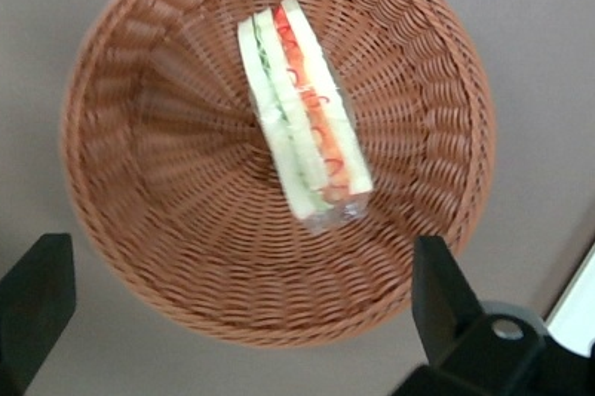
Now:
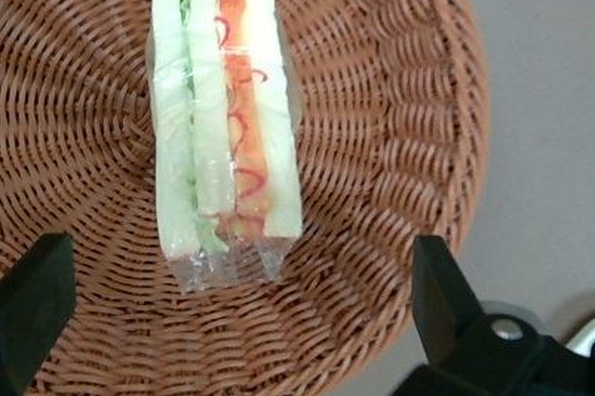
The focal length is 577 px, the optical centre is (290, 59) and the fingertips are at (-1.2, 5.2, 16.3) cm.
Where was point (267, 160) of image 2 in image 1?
[341, 151]
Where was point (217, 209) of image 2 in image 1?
[319, 186]
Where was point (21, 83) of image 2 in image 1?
[173, 138]
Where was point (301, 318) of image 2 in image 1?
[399, 246]
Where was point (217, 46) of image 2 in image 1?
[293, 88]
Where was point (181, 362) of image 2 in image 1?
[327, 293]
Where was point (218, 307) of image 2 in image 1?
[341, 254]
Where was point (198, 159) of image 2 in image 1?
[301, 160]
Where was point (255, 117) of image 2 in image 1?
[328, 127]
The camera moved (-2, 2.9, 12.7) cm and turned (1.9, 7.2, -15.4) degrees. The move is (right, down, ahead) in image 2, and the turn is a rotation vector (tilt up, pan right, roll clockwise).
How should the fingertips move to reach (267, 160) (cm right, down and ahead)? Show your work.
In image 1: (341, 151)
Lens distortion: small
Corrected for the turn = (341, 151) rotated by (-1.9, -7.2, 15.4) degrees = (240, 171)
Shift in x = 240 − 267 = -27 px
Pixels from centre = 240 − 290 = -50 px
Depth = (focal length × move right − pixels from centre × move ahead) ÷ shift = (577 × (-2) − (-50) × 12.7) ÷ (-27) = (-1154 − (-635)) ÷ (-27) = -519 ÷ (-27) = 19.2 cm
Right of the camera = (x − centre x) × depth ÷ focal length = (267 − 290) × 19.2 ÷ 577 = -0.8 cm
Down from the camera = (y − centre y) × depth ÷ focal length = (160 − 59) × 19.2 ÷ 577 = 3.4 cm
Offset = (right, down, depth) − fingertips = (-0.8, 3.4, 19.2) − (-1.2, 5.2, 16.3) = (0.4, -1.8, 2.9) cm
Would closing now pinch that exact spot? no
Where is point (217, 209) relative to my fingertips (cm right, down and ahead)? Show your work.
In image 1: (319, 186)
Lens distortion: small
Corrected for the turn = (319, 186) rotated by (-1.9, -7.2, 15.4) degrees = (209, 200)
Shift in y = 200 − 209 = -9 px, too small to triangulate
Depth ≈ 19.1 cm
Right of the camera = (x − centre x) × depth ÷ focal length = (217 − 290) × 19.1 ÷ 577 = -2.4 cm
Down from the camera = (y − centre y) × depth ÷ focal length = (209 − 59) × 19.1 ÷ 577 = 5.0 cm
Offset = (right, down, depth) − fingertips = (-2.4, 5.0, 19.1) − (-1.2, 5.2, 16.3) = (-1.2, -0.2, 2.8) cm
Would closing now pinch that exact spot? no
